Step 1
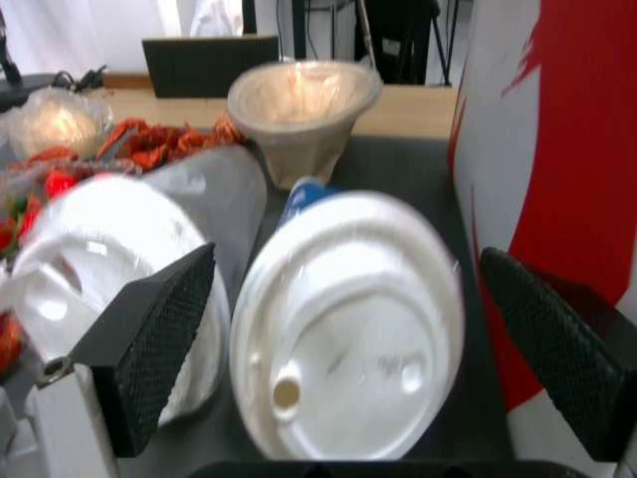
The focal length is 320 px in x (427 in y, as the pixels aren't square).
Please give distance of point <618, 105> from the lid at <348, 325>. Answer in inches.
3.6
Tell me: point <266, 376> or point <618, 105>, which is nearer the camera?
point <618, 105>
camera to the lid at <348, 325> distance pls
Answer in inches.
4.5
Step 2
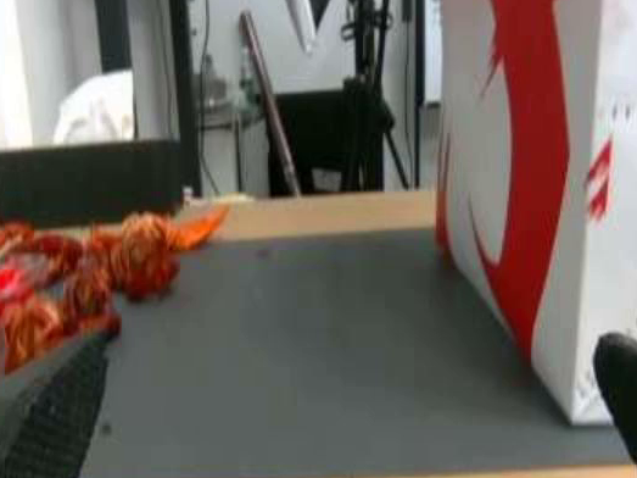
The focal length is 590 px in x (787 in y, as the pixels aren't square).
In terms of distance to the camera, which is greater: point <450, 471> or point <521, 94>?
point <521, 94>
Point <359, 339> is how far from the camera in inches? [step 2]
13.7
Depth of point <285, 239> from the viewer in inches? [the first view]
4.5
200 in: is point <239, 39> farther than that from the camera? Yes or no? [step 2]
No.
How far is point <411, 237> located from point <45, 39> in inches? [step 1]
40.2
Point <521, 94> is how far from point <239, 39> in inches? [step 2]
101.6
